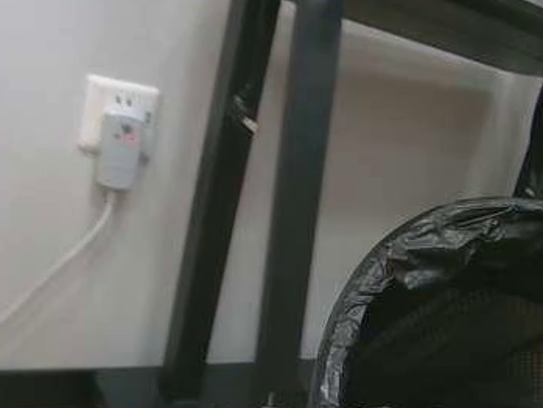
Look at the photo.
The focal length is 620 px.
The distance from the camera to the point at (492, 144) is 101.3 cm.
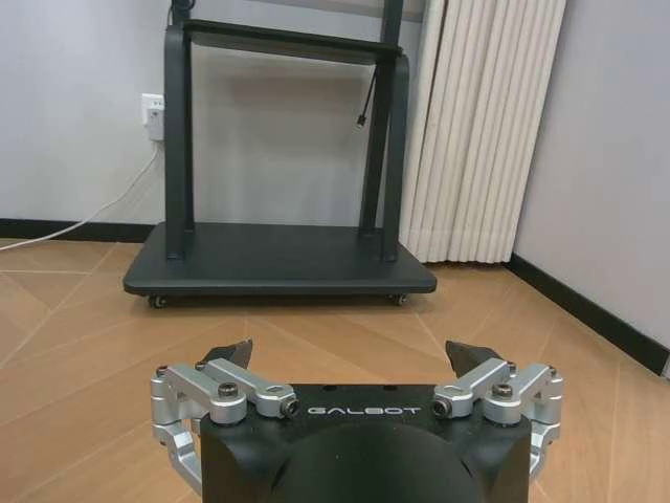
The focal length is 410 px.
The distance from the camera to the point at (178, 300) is 94.9 cm.
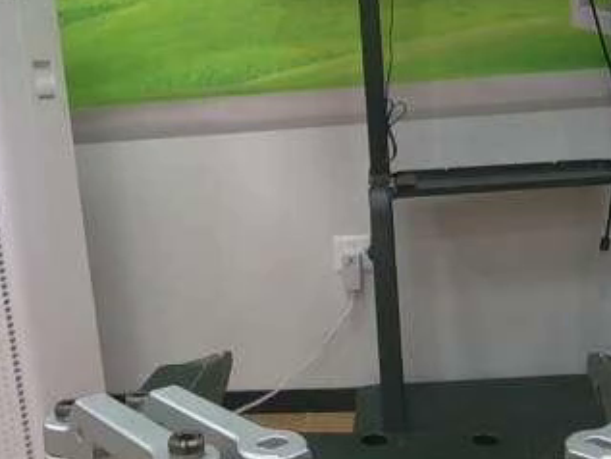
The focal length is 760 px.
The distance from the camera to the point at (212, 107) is 176.0 cm.
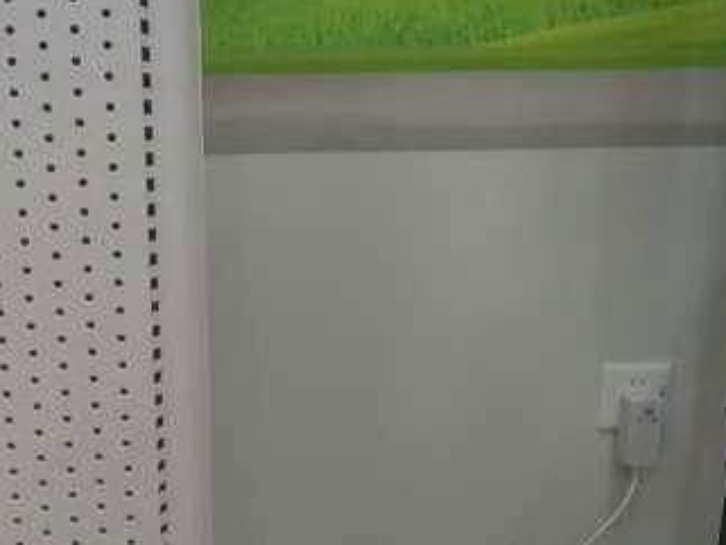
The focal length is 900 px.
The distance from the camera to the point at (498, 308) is 109.0 cm.
